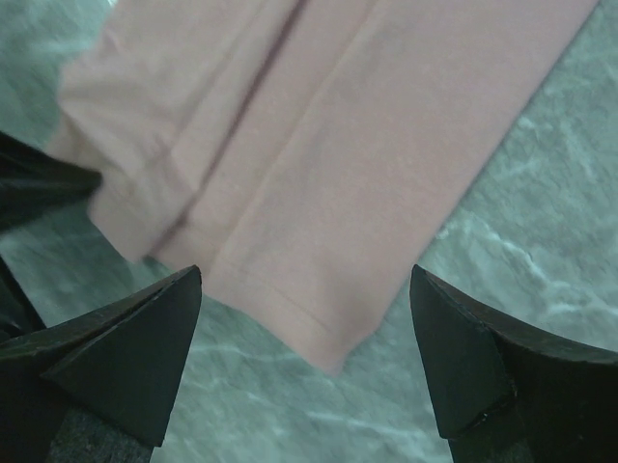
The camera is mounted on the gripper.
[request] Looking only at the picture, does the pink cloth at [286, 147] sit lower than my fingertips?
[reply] no
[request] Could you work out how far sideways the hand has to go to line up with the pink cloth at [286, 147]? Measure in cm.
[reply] 1.5 centimeters left
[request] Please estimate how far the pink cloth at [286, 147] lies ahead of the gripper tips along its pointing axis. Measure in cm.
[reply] ~11.6 centimeters
